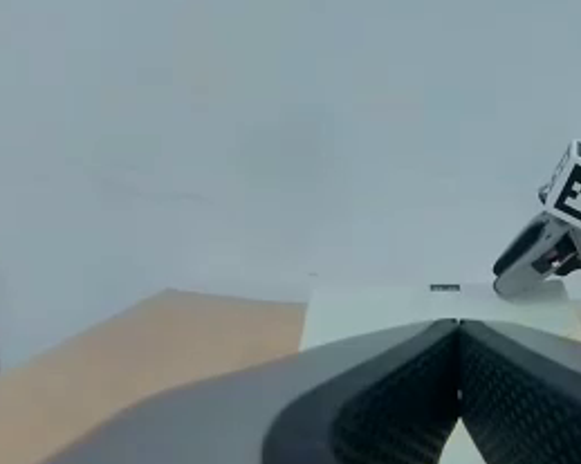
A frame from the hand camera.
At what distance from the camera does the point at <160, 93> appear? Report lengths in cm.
around 89 centimetres

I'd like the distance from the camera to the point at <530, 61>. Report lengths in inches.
around 24 inches

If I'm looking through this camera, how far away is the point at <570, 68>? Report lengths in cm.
around 58 centimetres

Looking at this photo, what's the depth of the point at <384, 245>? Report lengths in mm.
around 784 millimetres

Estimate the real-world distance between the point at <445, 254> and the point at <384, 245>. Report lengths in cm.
around 15 centimetres

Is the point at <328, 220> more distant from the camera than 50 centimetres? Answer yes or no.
yes

